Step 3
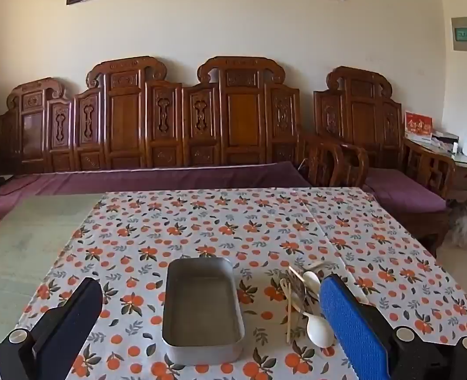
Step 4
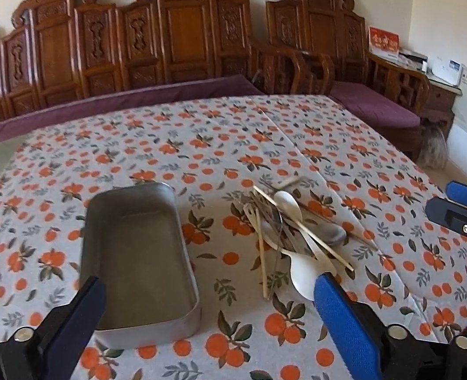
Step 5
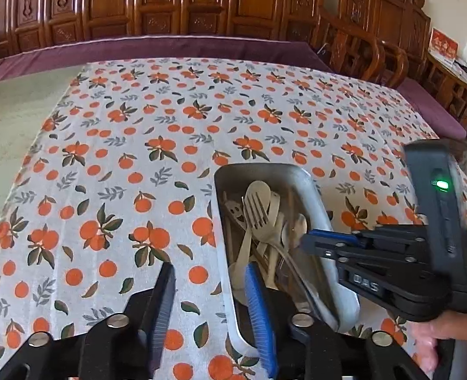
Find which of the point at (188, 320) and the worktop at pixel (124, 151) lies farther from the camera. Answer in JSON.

{"answer": "worktop at pixel (124, 151)"}

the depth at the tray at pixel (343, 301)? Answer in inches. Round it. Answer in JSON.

{"answer_in": 10}

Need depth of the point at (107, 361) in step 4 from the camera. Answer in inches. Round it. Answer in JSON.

{"answer_in": 9}

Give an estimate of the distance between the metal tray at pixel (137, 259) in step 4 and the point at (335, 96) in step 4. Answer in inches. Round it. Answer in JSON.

{"answer_in": 45}

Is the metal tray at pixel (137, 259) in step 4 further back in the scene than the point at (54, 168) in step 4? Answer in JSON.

{"answer": false}

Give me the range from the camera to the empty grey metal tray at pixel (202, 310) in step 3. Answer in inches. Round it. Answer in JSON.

{"answer_in": 18}

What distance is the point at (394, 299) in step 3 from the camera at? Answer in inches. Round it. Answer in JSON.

{"answer_in": 18}

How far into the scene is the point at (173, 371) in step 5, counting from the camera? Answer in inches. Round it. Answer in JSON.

{"answer_in": 8}

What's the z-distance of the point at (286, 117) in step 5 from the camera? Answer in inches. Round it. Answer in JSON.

{"answer_in": 20}

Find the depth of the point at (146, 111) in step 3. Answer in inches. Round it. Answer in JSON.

{"answer_in": 59}

